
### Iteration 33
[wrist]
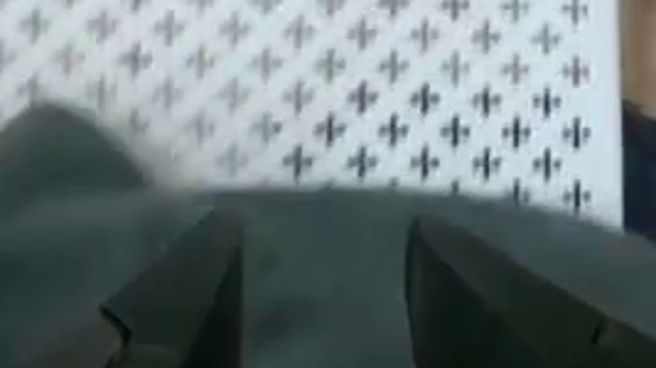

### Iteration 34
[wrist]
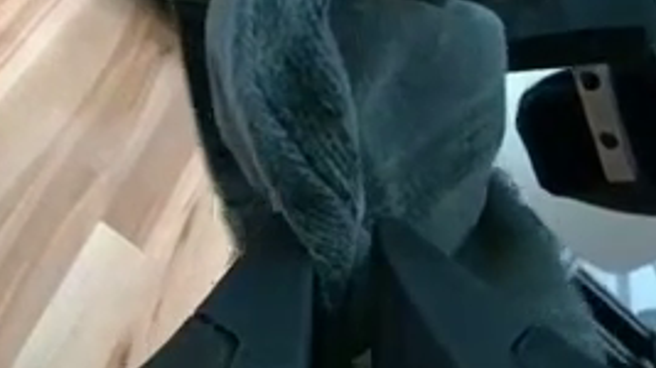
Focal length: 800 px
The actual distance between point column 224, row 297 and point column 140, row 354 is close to 391 millimeters.
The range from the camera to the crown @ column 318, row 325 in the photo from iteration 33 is 188 millimeters.
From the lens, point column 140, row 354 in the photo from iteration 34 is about 449 millimeters away.
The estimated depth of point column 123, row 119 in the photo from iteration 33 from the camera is 187 millimeters.
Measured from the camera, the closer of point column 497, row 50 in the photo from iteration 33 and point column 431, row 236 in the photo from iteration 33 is point column 431, row 236 in the photo from iteration 33.
